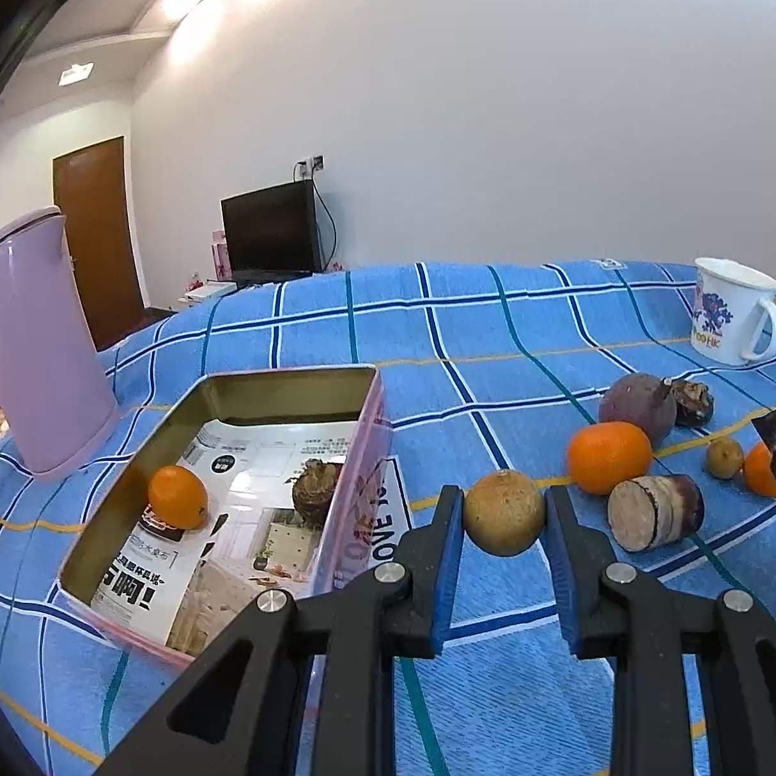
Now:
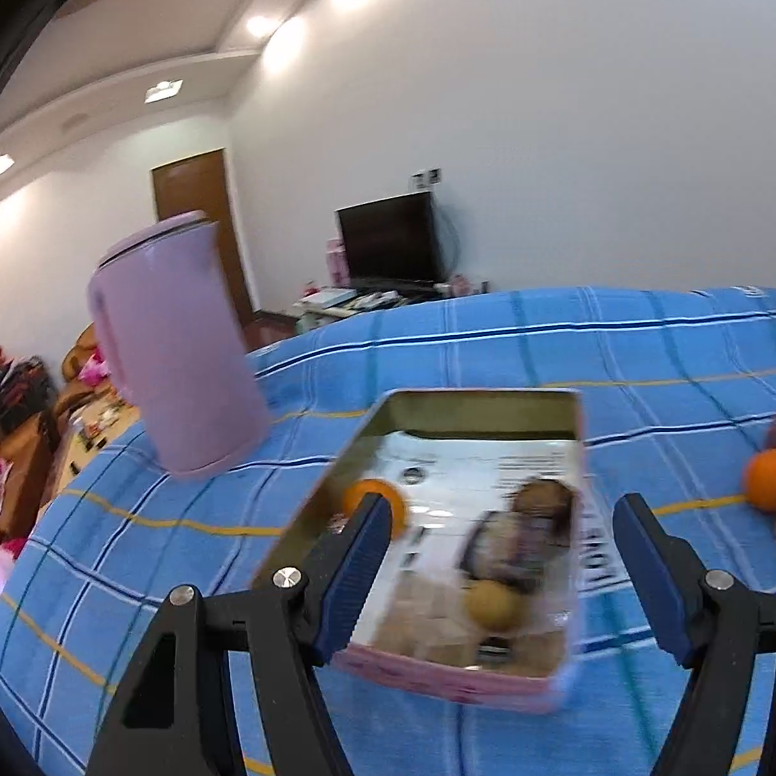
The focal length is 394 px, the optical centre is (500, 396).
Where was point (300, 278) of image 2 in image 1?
[186, 272]
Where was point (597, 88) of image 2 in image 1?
[486, 74]
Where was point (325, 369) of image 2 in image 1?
[164, 361]
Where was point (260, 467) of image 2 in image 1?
[101, 463]
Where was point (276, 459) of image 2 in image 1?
[114, 454]
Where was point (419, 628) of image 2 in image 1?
[207, 620]
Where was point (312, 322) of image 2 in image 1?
hidden
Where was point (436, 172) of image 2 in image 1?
[319, 159]
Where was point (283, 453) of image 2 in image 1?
[121, 448]
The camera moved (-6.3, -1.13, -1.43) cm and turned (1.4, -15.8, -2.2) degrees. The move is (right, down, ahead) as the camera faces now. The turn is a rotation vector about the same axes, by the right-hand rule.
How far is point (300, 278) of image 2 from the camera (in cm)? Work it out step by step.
Same point in image 1: (186, 272)
Lens distortion: too large to triangulate
Estimated depth ≈ 285.8 cm
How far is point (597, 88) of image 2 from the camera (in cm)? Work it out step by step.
Same point in image 1: (486, 74)
Lens distortion: too large to triangulate
Estimated depth ≈ 107.0 cm
